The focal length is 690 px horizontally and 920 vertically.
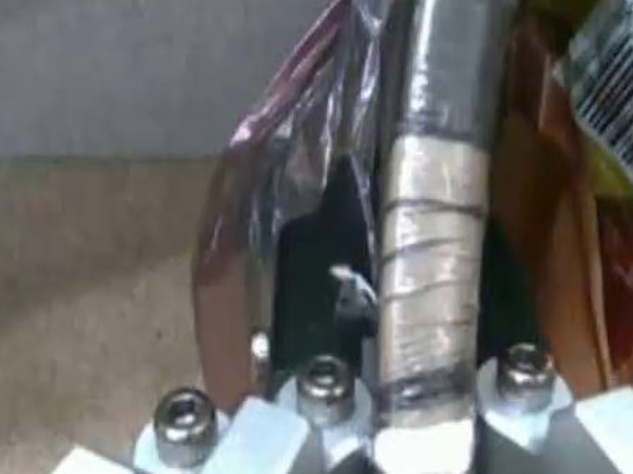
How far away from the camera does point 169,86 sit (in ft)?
1.202

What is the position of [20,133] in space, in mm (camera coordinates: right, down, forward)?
(-172, -45, 392)

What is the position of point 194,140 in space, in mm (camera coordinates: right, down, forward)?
(-71, -43, 398)

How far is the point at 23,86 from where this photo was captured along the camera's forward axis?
36.5 centimetres

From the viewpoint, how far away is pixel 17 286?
1.244ft

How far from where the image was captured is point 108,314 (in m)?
0.373

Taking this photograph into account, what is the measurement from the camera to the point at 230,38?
1.128 ft

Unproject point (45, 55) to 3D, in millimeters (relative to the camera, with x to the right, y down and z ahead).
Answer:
(-141, -71, 349)

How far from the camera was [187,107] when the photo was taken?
377 mm

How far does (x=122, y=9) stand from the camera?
12.97 inches

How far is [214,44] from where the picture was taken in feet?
1.136

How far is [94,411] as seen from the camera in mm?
352
